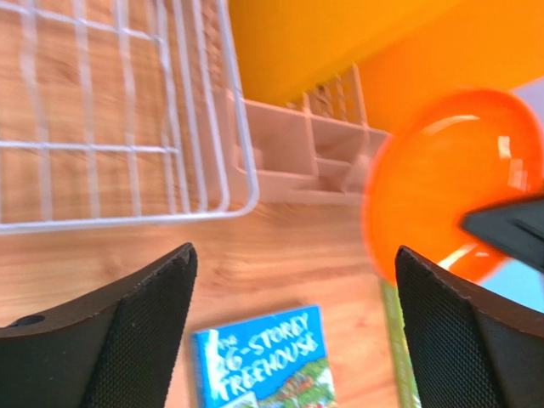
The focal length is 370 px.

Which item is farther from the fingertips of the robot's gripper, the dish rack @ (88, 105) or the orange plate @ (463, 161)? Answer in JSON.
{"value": "dish rack"}
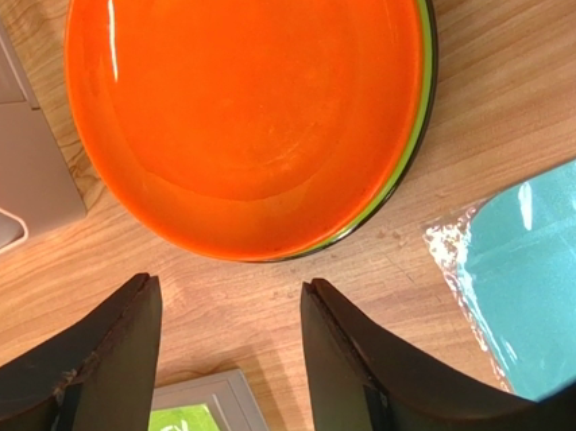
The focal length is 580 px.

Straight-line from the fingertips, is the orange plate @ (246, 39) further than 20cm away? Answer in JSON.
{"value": false}
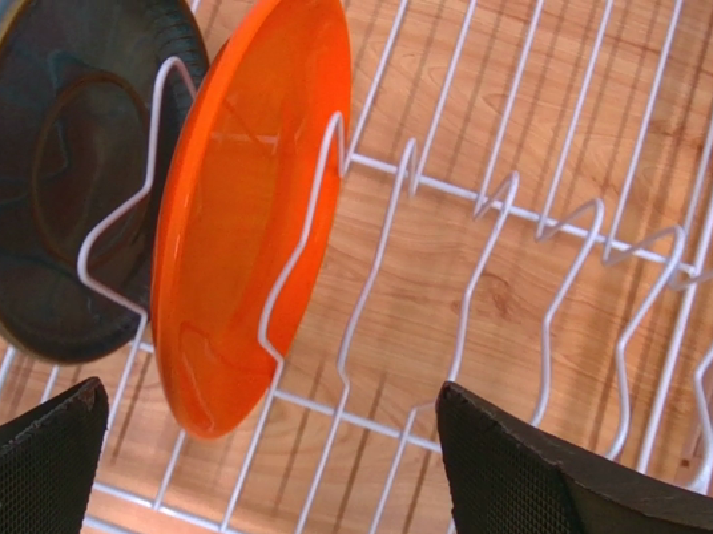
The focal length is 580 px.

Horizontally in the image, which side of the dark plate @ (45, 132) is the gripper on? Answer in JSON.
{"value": "right"}
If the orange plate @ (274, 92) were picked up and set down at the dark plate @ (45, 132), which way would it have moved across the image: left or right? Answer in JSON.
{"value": "left"}
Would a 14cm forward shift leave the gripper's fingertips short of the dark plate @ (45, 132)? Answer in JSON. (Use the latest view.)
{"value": false}
